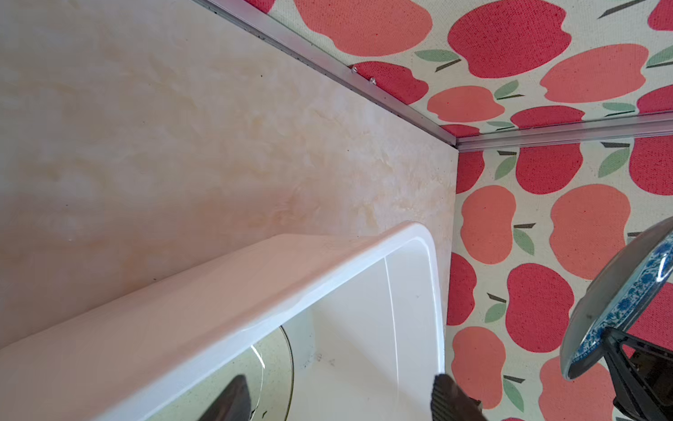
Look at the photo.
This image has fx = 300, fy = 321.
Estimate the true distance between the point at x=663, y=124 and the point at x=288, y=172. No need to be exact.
28 inches
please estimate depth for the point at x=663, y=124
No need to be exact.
22 inches
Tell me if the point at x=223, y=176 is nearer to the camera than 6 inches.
no
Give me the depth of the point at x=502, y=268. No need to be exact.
29 inches
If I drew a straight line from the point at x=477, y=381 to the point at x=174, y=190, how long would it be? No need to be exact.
32 inches
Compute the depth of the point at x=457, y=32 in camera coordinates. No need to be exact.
15 inches
